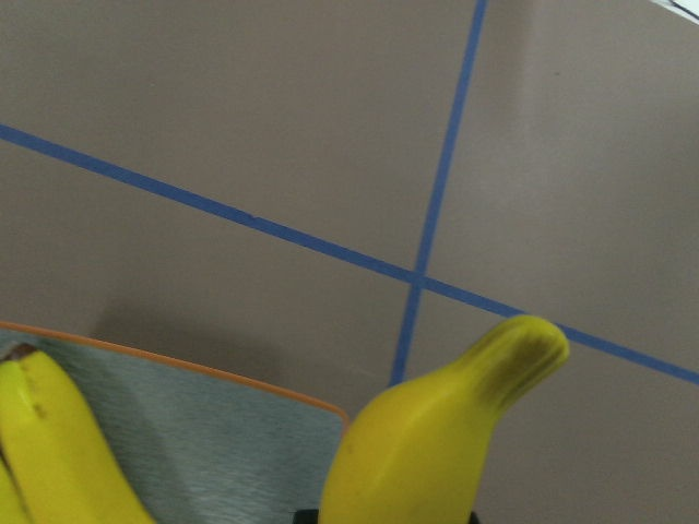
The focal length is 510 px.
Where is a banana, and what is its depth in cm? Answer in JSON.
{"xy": [409, 461], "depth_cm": 12.7}
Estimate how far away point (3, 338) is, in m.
0.26
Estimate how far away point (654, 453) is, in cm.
41.3
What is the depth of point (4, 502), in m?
0.23
